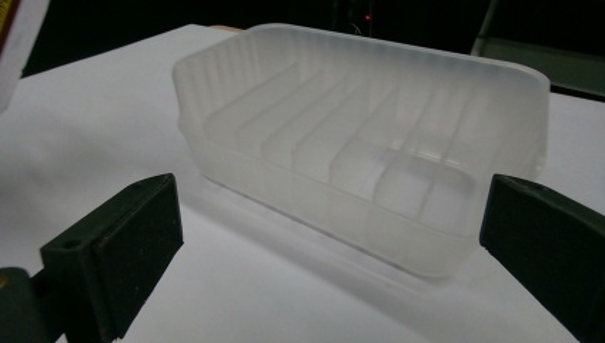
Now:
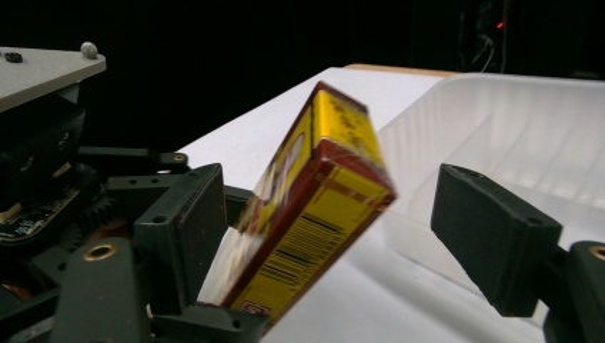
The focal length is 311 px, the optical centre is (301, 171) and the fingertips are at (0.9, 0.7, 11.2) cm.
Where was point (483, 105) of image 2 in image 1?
[291, 52]
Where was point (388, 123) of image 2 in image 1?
[193, 54]
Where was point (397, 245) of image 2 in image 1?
[206, 171]
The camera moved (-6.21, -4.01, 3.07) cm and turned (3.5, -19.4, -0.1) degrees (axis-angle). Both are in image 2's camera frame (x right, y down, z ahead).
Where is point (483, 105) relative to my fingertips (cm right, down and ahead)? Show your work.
Match in image 1: (291, 52)
Lens distortion: small
Without the rotation = (291, 52) rotated by (-3.5, 19.4, 0.1) degrees = (399, 68)
Shift in x = 399 − 483 = -84 px
Pixels from centre = 399 − 301 = 98 px
Depth = (focal length × move right − pixels from centre × move ahead) / shift = (311 × (-6.21) − 98 × 3.07) / (-84) = (-1931.31 − 300.86) / (-84) = -2232.17 / (-84) = 26.6 cm
Right of the camera = (x − centre x) × depth / focal length = (483 − 301) × 26.6 / 311 = 15.6 cm
Down from the camera = (y − centre y) × depth / focal length = (105 − 171) × 26.6 / 311 = -5.6 cm
Offset = (right, down, depth) − fingertips = (15.6, -5.6, 26.6) − (0.9, 0.7, 11.2) = (14.7, -6.3, 15.4) cm
Between the fingers? no
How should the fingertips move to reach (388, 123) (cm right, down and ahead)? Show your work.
Match in image 1: (193, 54)
Lens distortion: small
Without the rotation = (193, 54) rotated by (-3.5, 19.4, 0.1) degrees = (304, 81)
Shift in x = 304 − 388 = -84 px
Pixels from centre = 304 − 301 = 3 px
Depth = (focal length × move right − pixels from centre × move ahead) / shift = (311 × (-6.21) − 3 × 3.07) / (-84) = (-1931.31 − 9.21) / (-84) = -1940.52 / (-84) = 23.1 cm
Right of the camera = (x − centre x) × depth / focal length = (388 − 301) × 23.1 / 311 = 6.5 cm
Down from the camera = (y − centre y) × depth / focal length = (123 − 171) × 23.1 / 311 = -3.6 cm
Offset = (right, down, depth) − fingertips = (6.5, -3.6, 23.1) − (0.9, 0.7, 11.2) = (5.6, -4.3, 11.9) cm
Between the fingers? no
